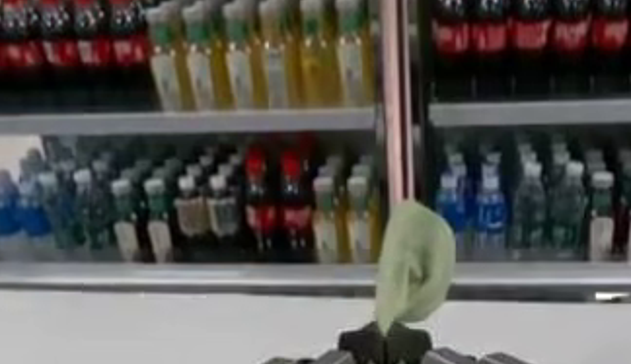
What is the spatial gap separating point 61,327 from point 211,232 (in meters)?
0.935

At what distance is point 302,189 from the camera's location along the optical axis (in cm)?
132.5

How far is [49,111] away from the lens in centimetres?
137.4

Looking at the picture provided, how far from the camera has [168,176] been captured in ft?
4.778

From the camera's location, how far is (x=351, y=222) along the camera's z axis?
1316mm

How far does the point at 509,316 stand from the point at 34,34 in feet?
3.947

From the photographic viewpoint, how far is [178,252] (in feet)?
4.697

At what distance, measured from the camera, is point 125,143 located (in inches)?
63.62

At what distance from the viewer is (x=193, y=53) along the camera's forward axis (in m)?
1.291

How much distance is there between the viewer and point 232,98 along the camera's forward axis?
1313 mm

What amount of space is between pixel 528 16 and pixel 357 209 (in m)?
0.487

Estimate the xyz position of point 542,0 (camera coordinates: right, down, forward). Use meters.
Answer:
(0.404, -0.322, 1.137)

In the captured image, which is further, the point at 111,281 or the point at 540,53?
the point at 111,281

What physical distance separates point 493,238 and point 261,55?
0.572 meters

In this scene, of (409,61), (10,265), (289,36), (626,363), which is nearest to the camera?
(626,363)

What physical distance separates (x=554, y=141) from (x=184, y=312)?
3.576ft

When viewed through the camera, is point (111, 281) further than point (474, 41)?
Yes

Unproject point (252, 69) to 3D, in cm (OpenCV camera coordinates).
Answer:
(-11.5, -21.1, 127.7)

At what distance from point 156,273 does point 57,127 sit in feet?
1.136

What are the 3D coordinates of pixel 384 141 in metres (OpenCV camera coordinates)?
(0.128, -0.072, 1.176)

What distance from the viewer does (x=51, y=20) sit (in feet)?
4.384

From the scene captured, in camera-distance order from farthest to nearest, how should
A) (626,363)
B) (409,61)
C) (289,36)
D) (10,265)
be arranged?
(10,265) > (289,36) > (409,61) > (626,363)

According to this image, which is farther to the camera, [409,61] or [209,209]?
[209,209]
